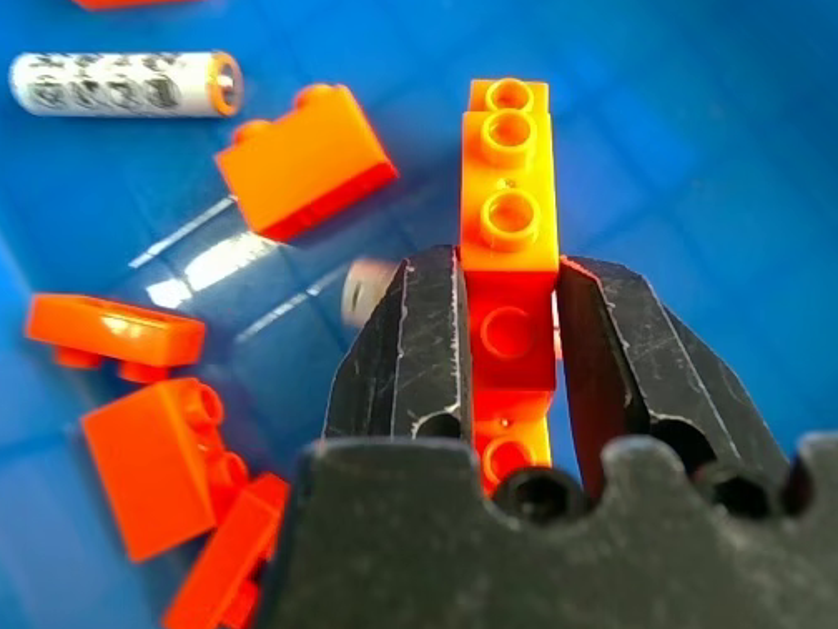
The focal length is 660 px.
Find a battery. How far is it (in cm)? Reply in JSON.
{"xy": [55, 84], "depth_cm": 13.8}
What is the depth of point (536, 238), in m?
0.110
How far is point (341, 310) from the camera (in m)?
0.139
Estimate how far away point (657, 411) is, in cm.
6.9
